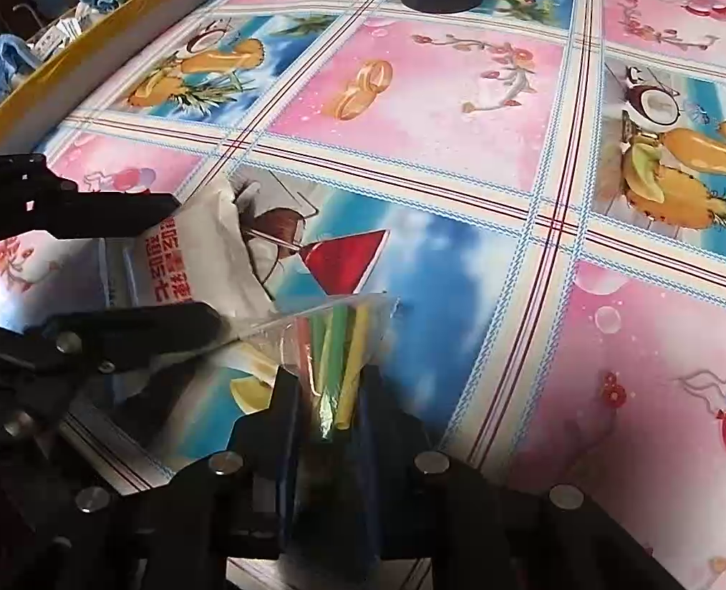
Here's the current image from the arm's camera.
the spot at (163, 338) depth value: 12 cm.
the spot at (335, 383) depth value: 11 cm.
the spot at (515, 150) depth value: 17 cm.
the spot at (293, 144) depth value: 19 cm.
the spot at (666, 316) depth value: 12 cm.
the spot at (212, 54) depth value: 26 cm.
